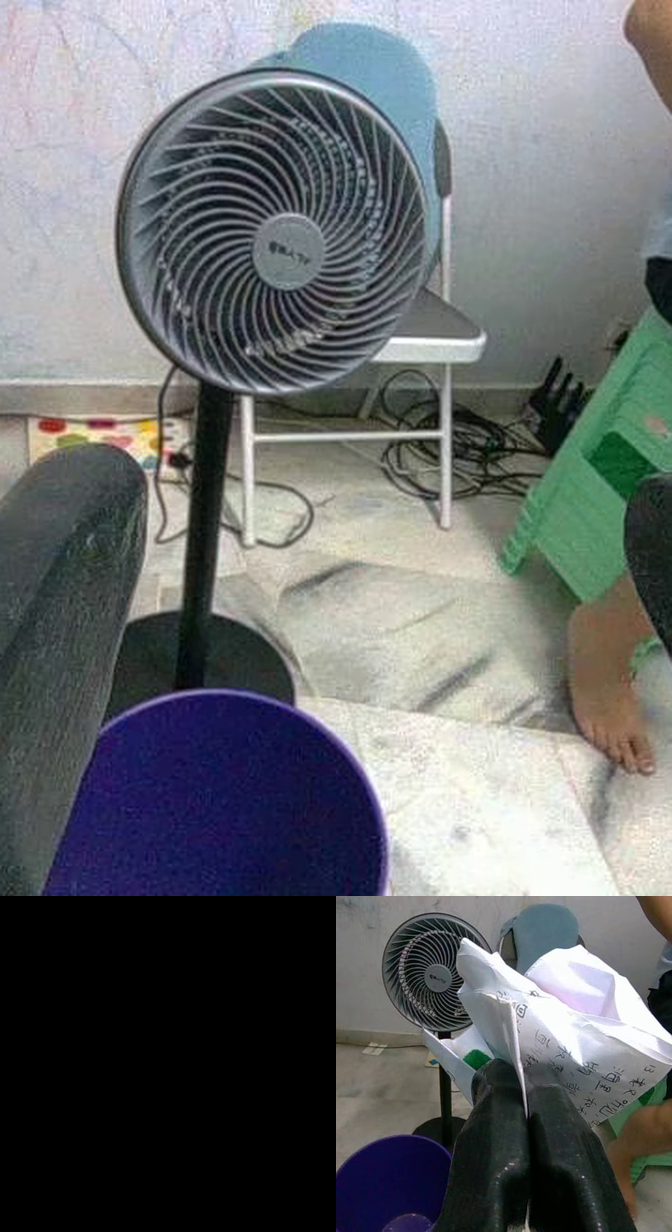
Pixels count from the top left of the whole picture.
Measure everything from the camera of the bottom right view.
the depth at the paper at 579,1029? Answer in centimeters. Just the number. 9.2
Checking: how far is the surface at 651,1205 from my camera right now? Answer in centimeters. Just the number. 91.7
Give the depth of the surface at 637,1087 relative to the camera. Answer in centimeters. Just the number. 9.3
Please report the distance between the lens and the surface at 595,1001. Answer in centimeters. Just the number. 10.1
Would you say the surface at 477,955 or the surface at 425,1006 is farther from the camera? surface at 425,1006
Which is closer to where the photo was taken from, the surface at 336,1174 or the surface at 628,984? surface at 628,984
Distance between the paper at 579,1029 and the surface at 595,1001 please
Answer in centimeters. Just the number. 1.7
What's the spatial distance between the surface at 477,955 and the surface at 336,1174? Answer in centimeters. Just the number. 66.2
